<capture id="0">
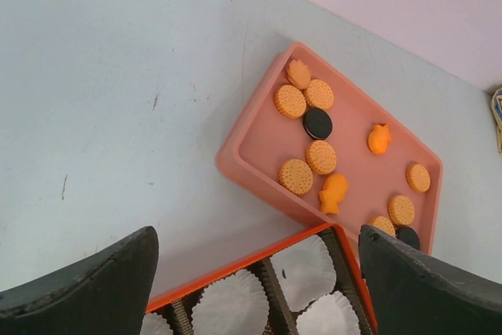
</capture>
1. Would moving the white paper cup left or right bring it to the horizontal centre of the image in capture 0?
left
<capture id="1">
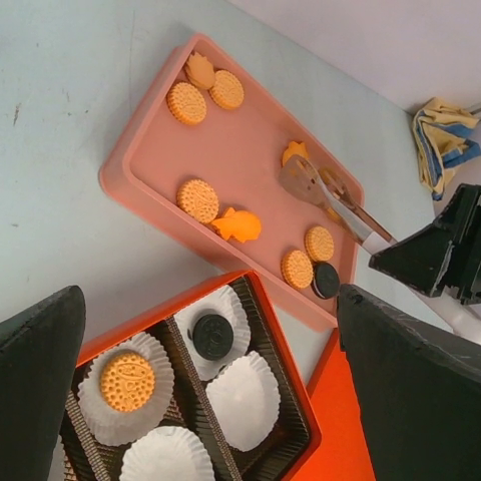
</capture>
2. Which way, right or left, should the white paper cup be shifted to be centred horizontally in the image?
right
